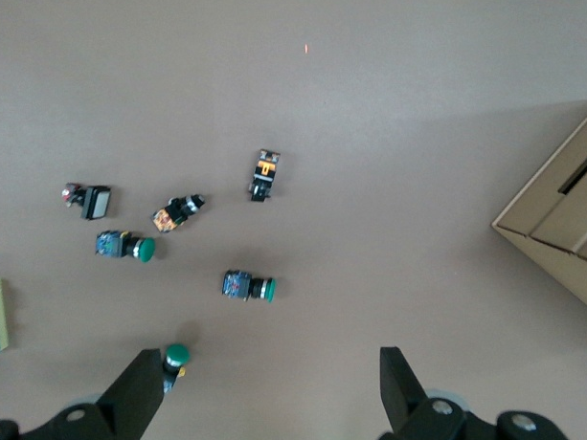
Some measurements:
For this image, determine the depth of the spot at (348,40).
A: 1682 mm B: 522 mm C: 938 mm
B
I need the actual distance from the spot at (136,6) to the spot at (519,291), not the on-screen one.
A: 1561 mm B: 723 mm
B
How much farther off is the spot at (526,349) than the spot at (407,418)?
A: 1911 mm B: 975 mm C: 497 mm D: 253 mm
C
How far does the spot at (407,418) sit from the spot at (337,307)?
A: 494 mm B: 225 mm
A
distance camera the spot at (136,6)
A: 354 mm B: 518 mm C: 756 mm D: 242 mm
B
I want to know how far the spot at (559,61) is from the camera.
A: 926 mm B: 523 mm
B
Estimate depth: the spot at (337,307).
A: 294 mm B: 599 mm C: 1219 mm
B
